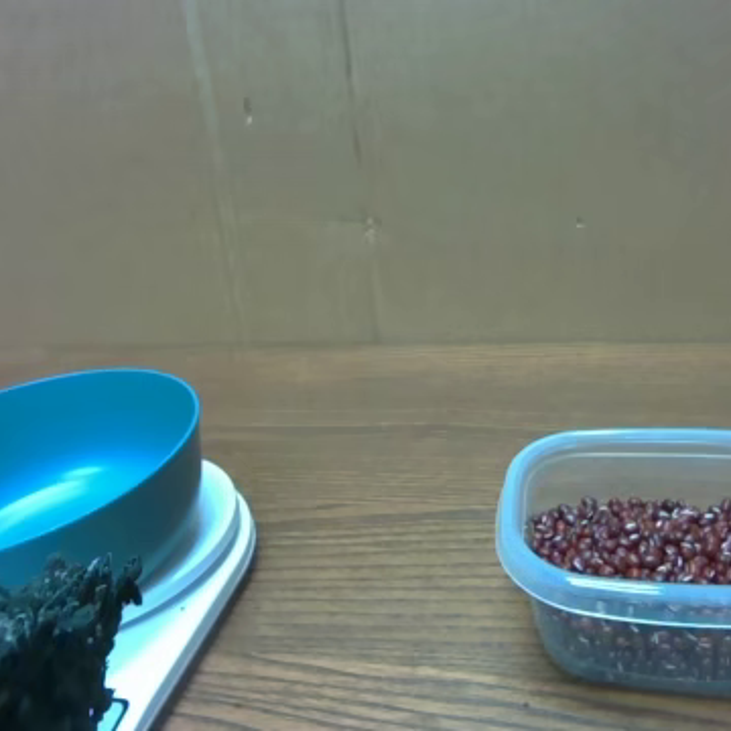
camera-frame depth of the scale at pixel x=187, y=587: 32.6 cm
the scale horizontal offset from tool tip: 12.7 cm left
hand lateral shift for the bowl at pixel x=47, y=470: 23.3 cm left
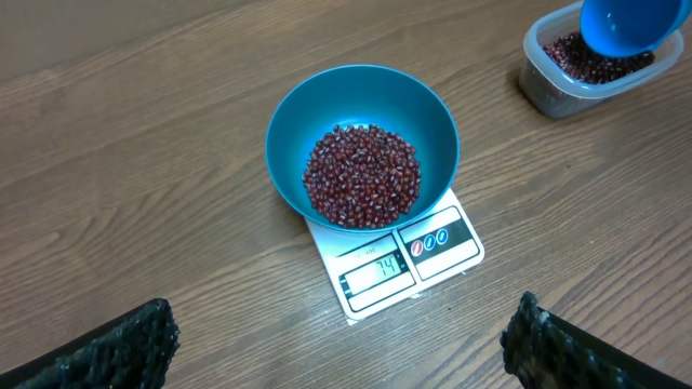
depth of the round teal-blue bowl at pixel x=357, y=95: 36.1 cm
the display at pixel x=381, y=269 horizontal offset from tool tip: 3.3 cm right
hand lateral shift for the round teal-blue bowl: 1.0 cm right
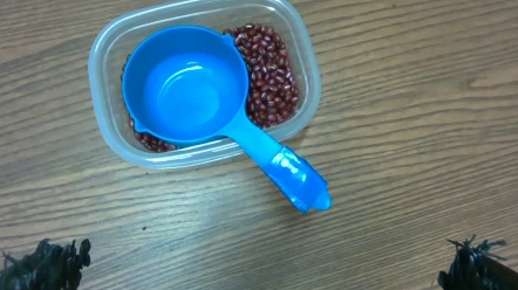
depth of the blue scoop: 30.8 cm
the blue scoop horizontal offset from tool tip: 6.8 cm left
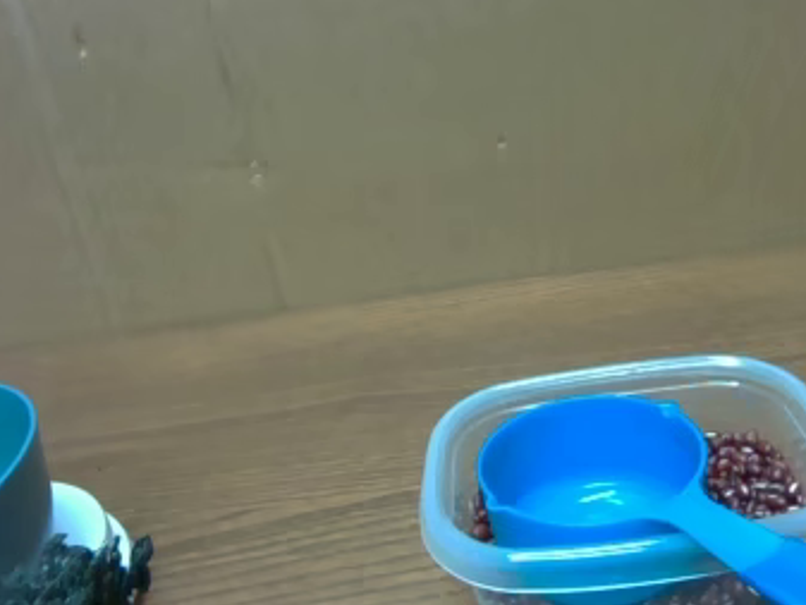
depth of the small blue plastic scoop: 33.7 cm
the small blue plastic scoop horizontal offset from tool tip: 3.5 cm right
